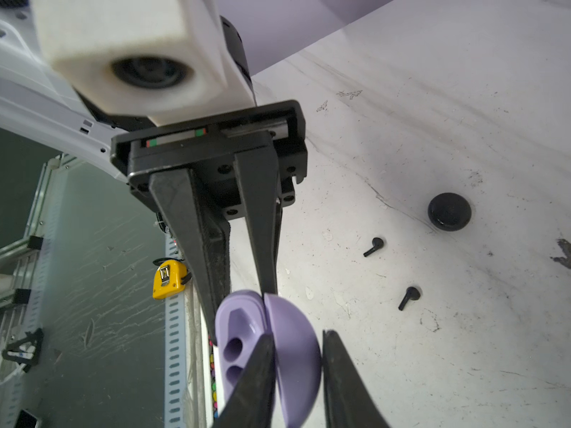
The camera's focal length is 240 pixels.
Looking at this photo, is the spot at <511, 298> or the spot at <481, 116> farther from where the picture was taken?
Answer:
spot at <481, 116>
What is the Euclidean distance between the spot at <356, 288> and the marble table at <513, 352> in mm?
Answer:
174
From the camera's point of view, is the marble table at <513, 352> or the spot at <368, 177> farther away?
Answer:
spot at <368, 177>
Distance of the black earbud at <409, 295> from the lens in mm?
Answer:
297
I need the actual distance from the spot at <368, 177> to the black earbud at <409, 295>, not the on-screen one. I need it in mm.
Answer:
172
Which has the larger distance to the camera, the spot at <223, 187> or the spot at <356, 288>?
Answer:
spot at <356, 288>
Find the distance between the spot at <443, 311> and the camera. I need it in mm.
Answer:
288
